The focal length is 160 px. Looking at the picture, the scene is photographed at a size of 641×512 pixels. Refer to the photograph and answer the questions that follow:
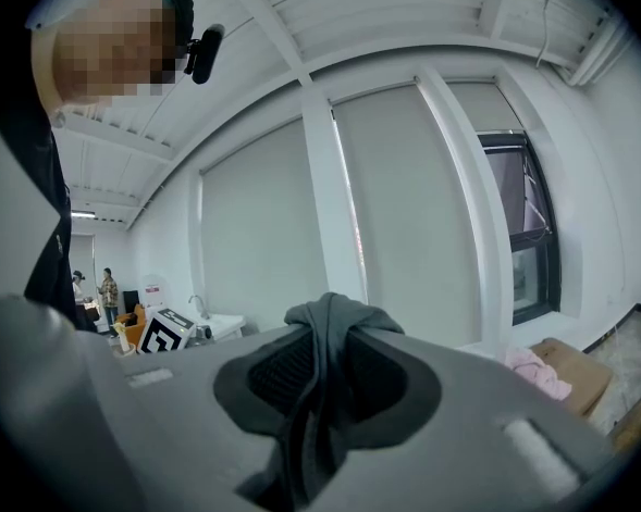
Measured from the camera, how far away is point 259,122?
131.2 cm

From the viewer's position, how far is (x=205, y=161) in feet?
5.53

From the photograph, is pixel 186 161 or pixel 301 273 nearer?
pixel 301 273

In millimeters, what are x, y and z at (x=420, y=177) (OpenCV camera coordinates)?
(720, -555, 981)

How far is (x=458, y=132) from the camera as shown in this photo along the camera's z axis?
73.0 centimetres

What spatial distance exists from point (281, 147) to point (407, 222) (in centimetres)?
132.2

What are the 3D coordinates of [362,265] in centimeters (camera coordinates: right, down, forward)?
(30.1, 7.1, 114.0)

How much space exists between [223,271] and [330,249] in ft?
4.19

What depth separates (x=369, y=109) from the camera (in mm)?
1065

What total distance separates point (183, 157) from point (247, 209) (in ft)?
4.54

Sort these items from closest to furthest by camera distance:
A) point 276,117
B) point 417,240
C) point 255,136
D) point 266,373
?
point 266,373 → point 417,240 → point 276,117 → point 255,136

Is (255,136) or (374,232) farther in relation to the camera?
(255,136)

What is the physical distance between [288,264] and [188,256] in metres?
1.35

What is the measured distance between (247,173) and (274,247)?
0.87 meters

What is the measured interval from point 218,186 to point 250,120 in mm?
852

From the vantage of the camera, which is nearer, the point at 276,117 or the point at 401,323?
the point at 401,323

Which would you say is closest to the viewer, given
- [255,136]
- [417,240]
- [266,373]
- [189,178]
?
[266,373]

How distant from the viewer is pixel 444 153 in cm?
89.9

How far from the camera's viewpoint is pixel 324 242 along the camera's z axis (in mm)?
1086

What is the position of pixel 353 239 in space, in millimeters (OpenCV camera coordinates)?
(208, -103, 1021)

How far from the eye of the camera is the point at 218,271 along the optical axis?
168.0cm

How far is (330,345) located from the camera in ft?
0.32

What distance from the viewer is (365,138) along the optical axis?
1100 mm
